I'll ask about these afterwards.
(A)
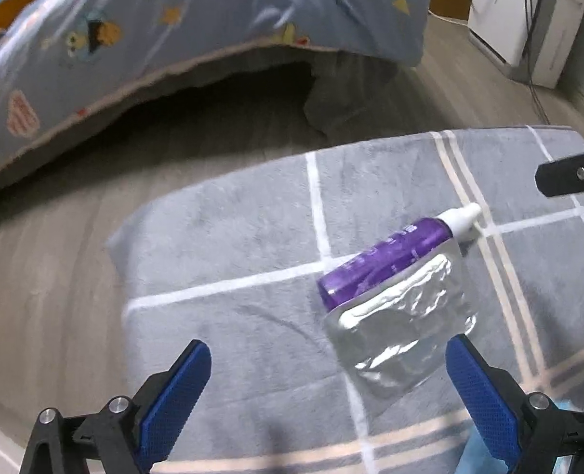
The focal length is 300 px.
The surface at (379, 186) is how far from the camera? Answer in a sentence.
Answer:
Looking through the camera, the surface at (379, 186) is about 219 millimetres away.
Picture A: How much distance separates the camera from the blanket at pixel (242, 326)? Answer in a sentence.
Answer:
Along the camera's viewing axis, the blanket at pixel (242, 326) is 181 millimetres out.
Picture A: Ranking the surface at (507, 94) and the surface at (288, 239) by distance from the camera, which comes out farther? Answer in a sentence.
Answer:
Comparing the surface at (507, 94) with the surface at (288, 239), the object at greater depth is the surface at (507, 94).
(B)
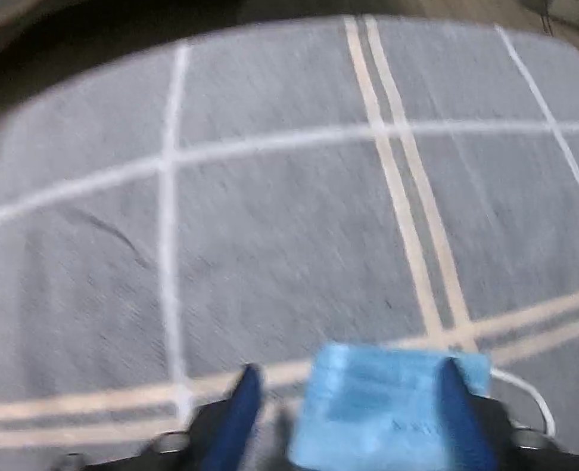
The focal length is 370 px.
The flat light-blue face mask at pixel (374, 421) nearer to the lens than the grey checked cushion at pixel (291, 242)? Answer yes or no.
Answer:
yes
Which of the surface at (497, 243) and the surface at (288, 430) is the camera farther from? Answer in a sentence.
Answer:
Of the surface at (497, 243) and the surface at (288, 430), the one farther from the camera is the surface at (497, 243).
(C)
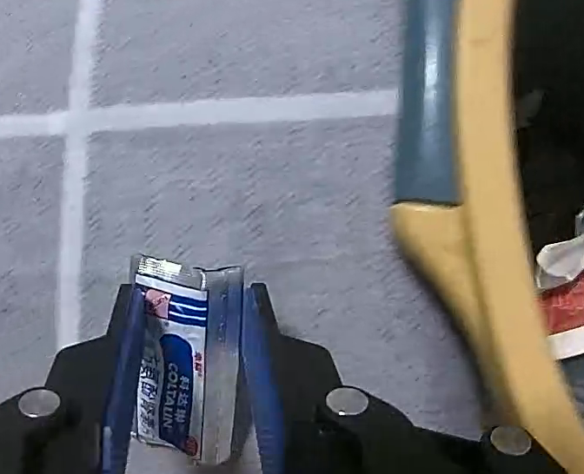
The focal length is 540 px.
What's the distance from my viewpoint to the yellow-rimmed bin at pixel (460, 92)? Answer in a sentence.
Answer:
As far as I can tell, the yellow-rimmed bin at pixel (460, 92) is 118 millimetres from the camera.
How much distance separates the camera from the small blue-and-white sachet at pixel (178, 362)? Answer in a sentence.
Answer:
The z-distance from the camera to the small blue-and-white sachet at pixel (178, 362) is 130 millimetres.
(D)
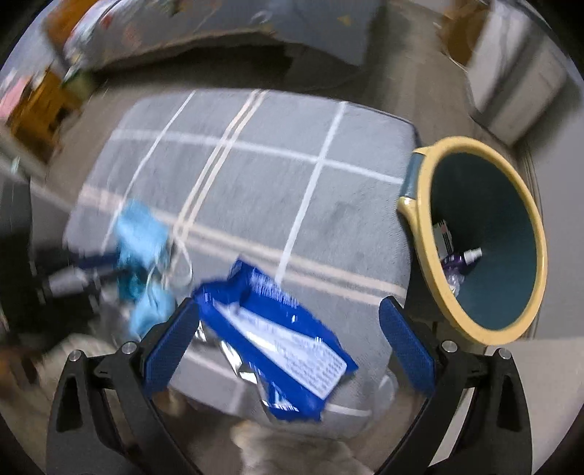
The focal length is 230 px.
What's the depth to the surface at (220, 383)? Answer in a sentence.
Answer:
Along the camera's viewing axis, the surface at (220, 383) is 180 millimetres out.
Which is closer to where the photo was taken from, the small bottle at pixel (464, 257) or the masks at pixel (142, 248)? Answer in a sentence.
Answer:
From the camera's viewpoint, the closer of the small bottle at pixel (464, 257) and the masks at pixel (142, 248) is the masks.
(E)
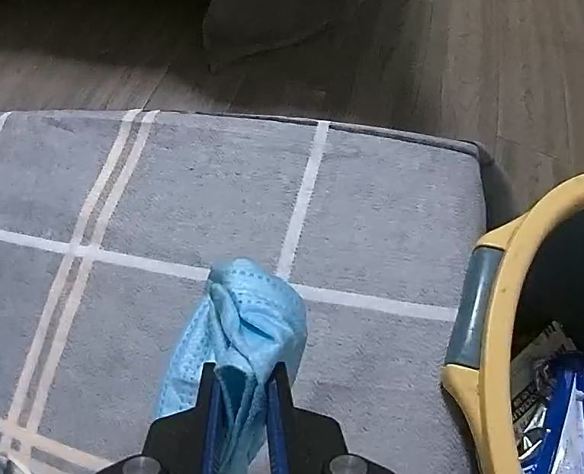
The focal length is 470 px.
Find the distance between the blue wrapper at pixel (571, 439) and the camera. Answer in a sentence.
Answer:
In camera coordinates, the blue wrapper at pixel (571, 439) has a depth of 299 millimetres.
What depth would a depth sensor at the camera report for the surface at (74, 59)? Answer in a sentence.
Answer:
The camera's distance to the surface at (74, 59) comes out to 678 millimetres.
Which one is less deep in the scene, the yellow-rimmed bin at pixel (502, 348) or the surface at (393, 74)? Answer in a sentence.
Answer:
Between the surface at (393, 74) and the yellow-rimmed bin at pixel (502, 348), the nearer to the camera turns out to be the yellow-rimmed bin at pixel (502, 348).
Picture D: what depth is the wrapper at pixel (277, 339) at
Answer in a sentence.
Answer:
The range from the camera to the wrapper at pixel (277, 339) is 151 millimetres.
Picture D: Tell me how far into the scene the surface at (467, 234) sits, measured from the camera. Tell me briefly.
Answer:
The camera depth at the surface at (467, 234) is 336 millimetres.
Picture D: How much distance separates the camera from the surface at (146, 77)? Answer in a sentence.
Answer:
In camera coordinates, the surface at (146, 77) has a depth of 732 millimetres.
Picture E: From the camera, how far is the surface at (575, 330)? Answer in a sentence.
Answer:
Measured from the camera, the surface at (575, 330) is 388 millimetres away.
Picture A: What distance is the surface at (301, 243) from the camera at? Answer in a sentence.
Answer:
In camera coordinates, the surface at (301, 243) has a depth of 205 millimetres.
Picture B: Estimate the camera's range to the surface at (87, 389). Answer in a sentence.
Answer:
Seen from the camera, the surface at (87, 389) lies at a depth of 142 millimetres.
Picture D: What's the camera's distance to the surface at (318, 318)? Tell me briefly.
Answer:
The surface at (318, 318) sits 195 millimetres from the camera.
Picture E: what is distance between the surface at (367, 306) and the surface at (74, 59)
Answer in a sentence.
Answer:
From the surface at (367, 306) to the surface at (74, 59) it is 676 millimetres.
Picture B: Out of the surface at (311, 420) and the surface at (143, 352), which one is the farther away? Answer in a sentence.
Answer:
Of the pair the surface at (311, 420) and the surface at (143, 352), the one farther out is the surface at (143, 352).
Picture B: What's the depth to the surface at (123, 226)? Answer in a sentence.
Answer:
Relative to the camera, the surface at (123, 226) sits at a depth of 175 millimetres.
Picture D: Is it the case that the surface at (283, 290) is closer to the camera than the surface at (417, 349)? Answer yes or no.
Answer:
no
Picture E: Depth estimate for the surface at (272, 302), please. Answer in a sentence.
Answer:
Along the camera's viewing axis, the surface at (272, 302) is 126 millimetres out.
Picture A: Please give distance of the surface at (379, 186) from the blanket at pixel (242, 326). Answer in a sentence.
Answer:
Taking depth into account, the surface at (379, 186) and the blanket at pixel (242, 326) are 143 millimetres apart.
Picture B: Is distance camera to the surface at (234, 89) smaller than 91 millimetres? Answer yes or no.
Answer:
no
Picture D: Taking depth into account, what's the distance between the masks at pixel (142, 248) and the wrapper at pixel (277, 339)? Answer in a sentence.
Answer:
The vector from the masks at pixel (142, 248) to the wrapper at pixel (277, 339) has a length of 167 millimetres.
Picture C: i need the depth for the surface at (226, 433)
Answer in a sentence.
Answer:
The picture puts the surface at (226, 433) at a depth of 137 millimetres.
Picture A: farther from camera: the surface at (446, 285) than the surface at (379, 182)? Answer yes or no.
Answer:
no
